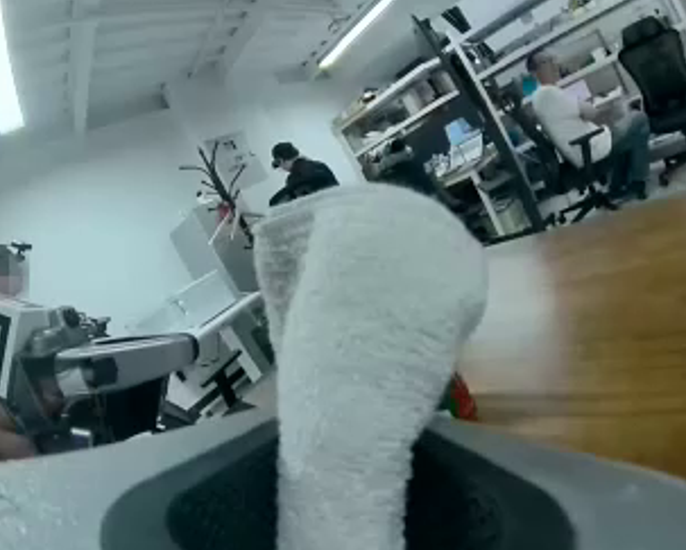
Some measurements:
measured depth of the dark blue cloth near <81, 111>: No dark blue cloth visible.
